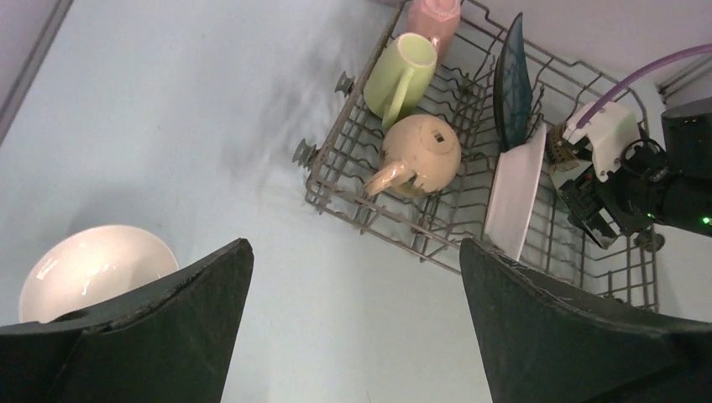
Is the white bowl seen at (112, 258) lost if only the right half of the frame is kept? Yes.
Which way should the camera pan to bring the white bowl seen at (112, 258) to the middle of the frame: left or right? Left.
